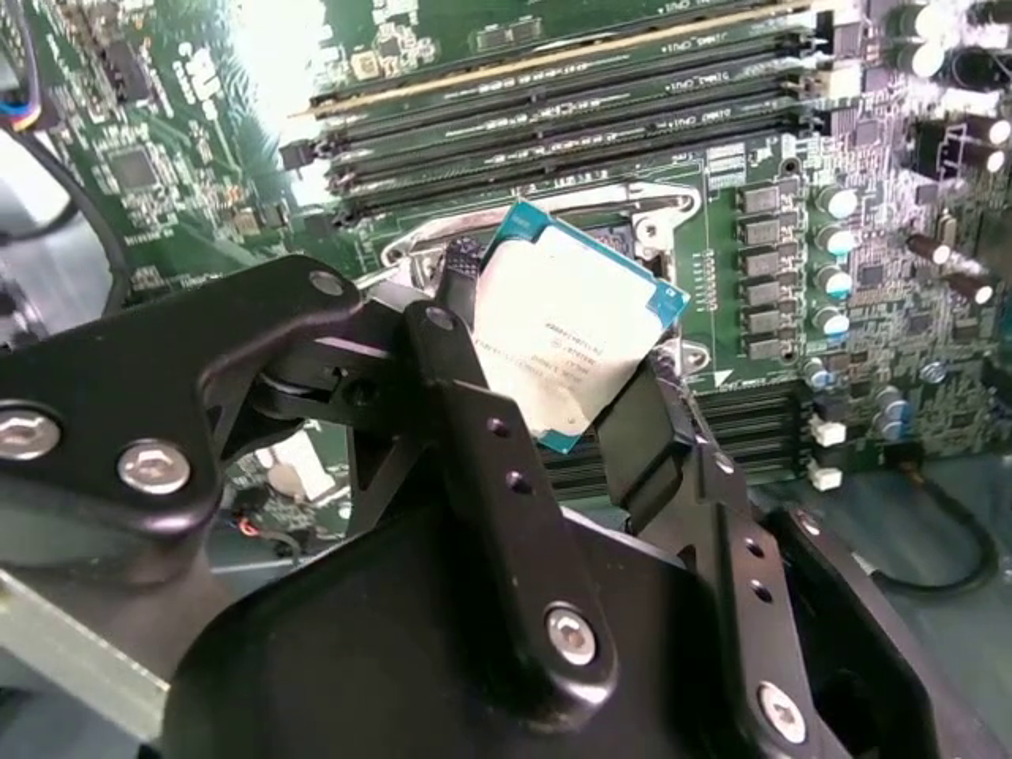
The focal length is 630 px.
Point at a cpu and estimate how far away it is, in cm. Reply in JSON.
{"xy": [577, 315], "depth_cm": 14.0}
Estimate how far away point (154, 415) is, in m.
0.066
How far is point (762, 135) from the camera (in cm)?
18.1
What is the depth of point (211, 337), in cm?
8.1
